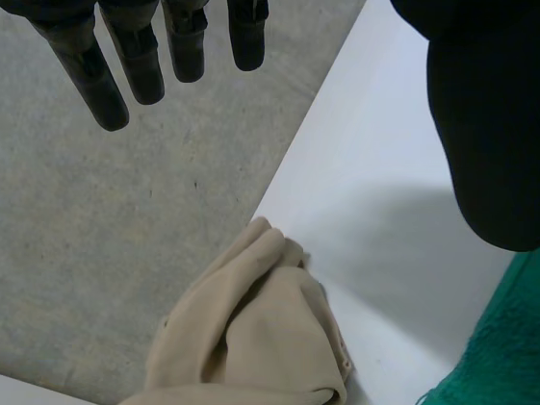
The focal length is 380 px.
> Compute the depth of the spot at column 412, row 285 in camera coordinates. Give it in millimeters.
214 mm
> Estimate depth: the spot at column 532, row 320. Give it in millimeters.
145 mm
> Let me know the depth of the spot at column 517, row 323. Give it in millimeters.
149 mm
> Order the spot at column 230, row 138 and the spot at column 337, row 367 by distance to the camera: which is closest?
the spot at column 337, row 367
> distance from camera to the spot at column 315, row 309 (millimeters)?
248 mm
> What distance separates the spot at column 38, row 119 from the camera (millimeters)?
489 mm
